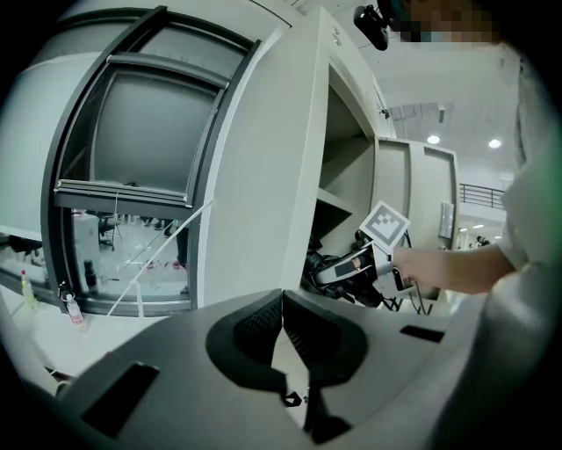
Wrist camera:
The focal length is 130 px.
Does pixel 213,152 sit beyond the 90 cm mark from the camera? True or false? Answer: false
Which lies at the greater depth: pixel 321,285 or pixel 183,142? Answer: pixel 183,142
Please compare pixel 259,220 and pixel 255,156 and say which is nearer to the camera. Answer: pixel 259,220
